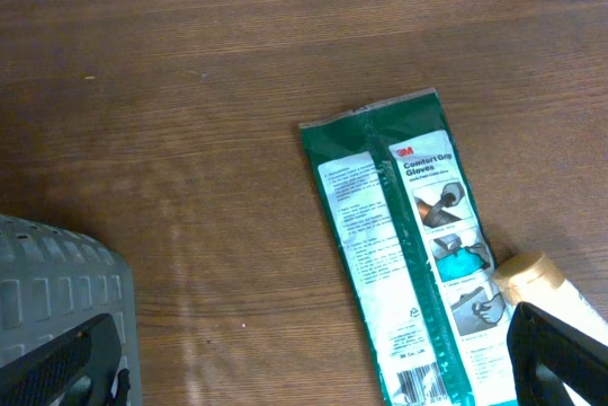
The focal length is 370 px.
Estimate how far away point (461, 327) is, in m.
0.318
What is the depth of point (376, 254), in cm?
33.4
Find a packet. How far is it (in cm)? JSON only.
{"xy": [390, 179], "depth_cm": 34.2}
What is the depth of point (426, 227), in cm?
33.2
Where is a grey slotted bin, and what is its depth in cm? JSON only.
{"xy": [35, 276], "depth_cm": 21.6}
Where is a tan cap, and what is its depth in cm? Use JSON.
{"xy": [527, 276], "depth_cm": 29.4}
